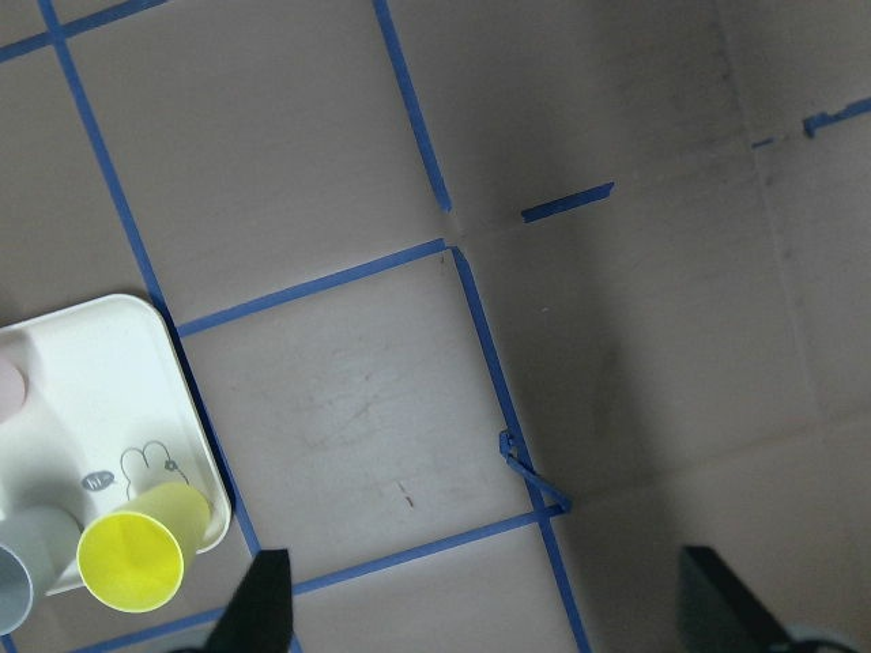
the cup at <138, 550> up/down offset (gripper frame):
14.4 cm down
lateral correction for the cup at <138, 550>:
Left
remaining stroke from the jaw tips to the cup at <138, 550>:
30.5 cm
